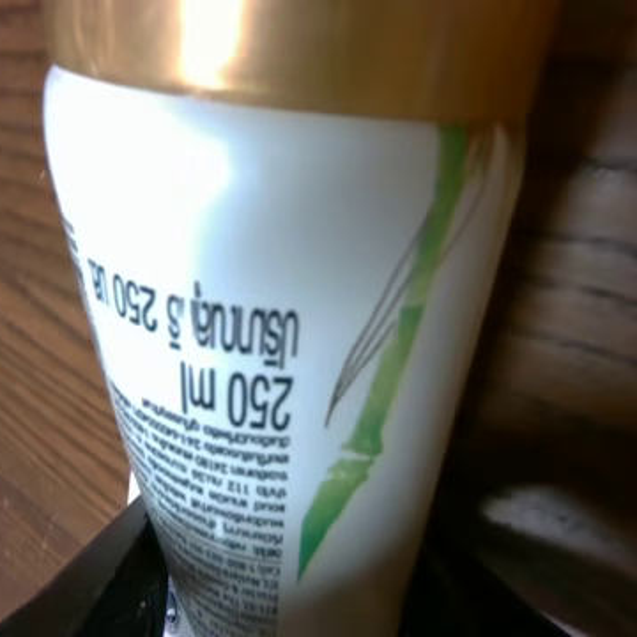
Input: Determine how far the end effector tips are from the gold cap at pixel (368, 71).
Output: My estimate: 74 mm.
